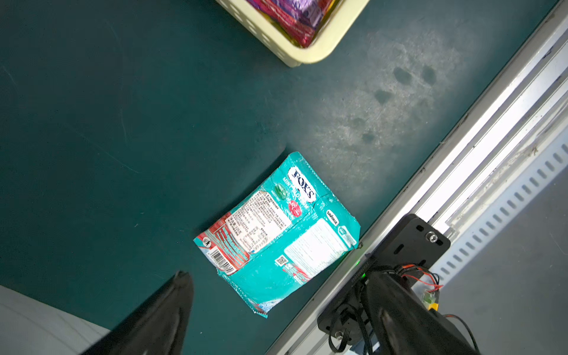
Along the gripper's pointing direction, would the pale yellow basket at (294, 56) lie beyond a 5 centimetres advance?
Yes
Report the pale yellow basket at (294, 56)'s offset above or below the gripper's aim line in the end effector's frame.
You'd move 9.2 centimetres up.
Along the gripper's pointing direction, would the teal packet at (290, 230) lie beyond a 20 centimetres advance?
No
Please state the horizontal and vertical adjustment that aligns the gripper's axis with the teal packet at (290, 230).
It's 1.1 centimetres right and 6.5 centimetres down.
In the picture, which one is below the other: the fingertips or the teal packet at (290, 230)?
In the picture, the fingertips are below the teal packet at (290, 230).
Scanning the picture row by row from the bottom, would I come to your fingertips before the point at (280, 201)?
Yes.
